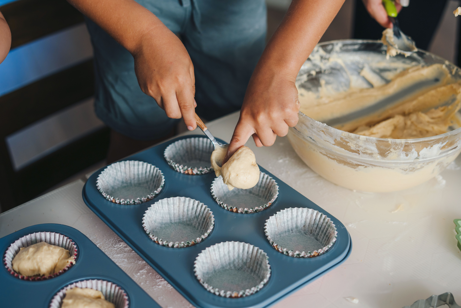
A grasp on the paper cupcake liner at column 232, row 269 requires a jaw opening of about 3 inches.
The paper cupcake liner at column 232, row 269 sits 19 inches from the camera.
